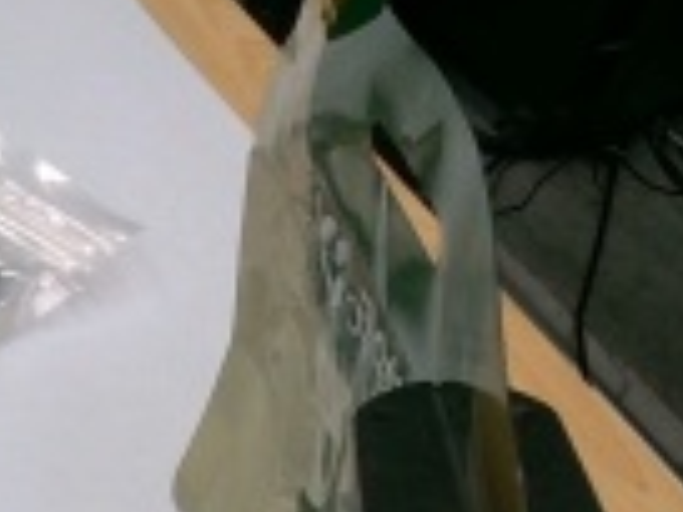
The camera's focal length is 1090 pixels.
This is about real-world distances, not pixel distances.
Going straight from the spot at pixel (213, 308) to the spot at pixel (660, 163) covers 1.6 metres.
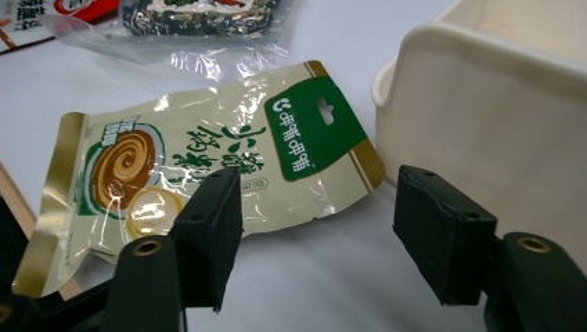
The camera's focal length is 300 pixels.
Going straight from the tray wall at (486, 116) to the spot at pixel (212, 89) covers 0.2 metres.
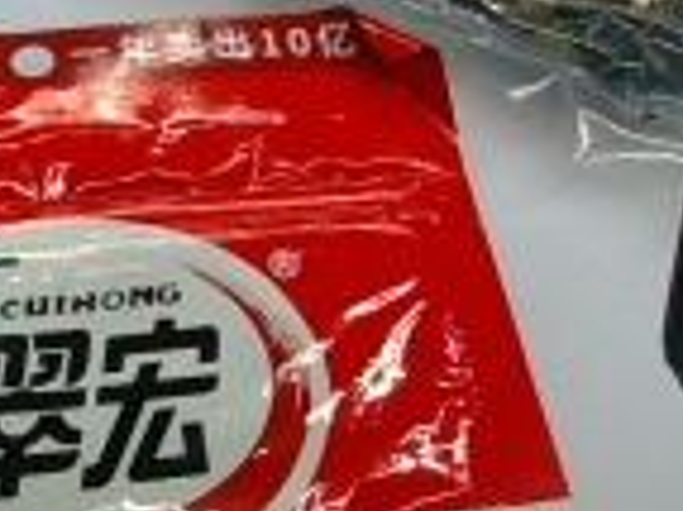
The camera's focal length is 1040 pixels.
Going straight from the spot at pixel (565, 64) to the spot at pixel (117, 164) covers 0.1 metres.
